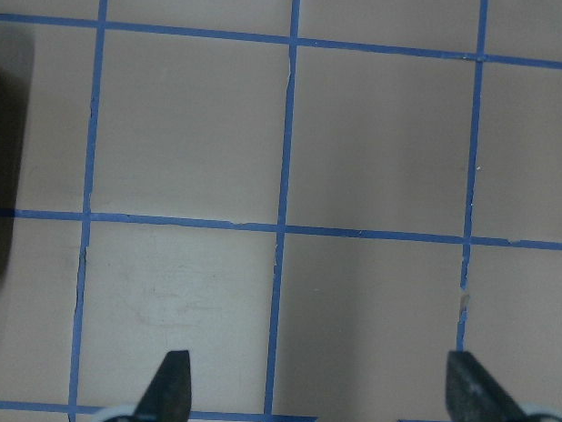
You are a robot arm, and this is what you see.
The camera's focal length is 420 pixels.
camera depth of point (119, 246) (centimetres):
52.3
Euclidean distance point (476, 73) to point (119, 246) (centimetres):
50.7
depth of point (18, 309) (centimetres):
51.5
